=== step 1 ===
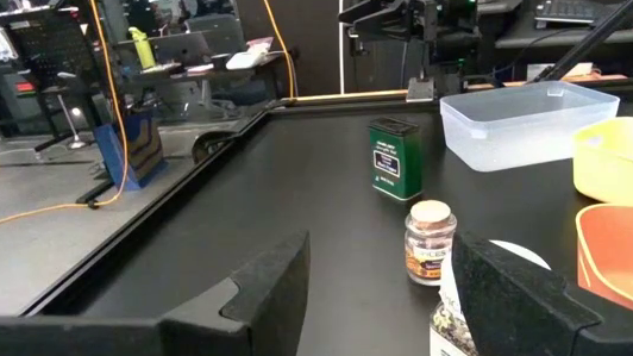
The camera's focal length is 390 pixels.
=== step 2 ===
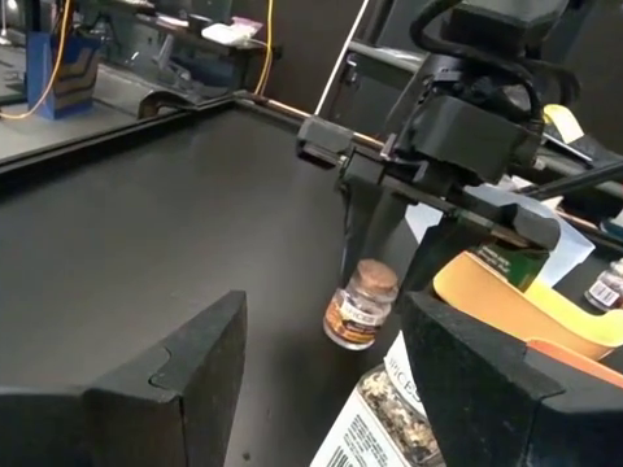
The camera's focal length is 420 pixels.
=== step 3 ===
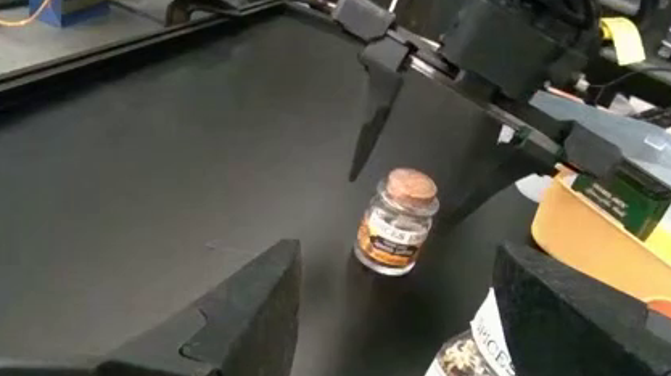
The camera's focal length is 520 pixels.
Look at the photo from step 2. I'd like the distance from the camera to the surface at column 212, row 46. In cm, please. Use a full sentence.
The depth of the surface at column 212, row 46 is 201.4 cm.
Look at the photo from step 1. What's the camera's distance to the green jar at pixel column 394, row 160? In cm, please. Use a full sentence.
The green jar at pixel column 394, row 160 lies at roughly 42.0 cm from the camera.
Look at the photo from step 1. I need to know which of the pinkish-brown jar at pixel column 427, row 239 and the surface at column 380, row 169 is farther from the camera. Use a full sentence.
Between the pinkish-brown jar at pixel column 427, row 239 and the surface at column 380, row 169, the one lying at greater depth is the surface at column 380, row 169.
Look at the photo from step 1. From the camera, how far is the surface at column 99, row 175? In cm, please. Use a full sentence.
The surface at column 99, row 175 lies at roughly 325.8 cm from the camera.
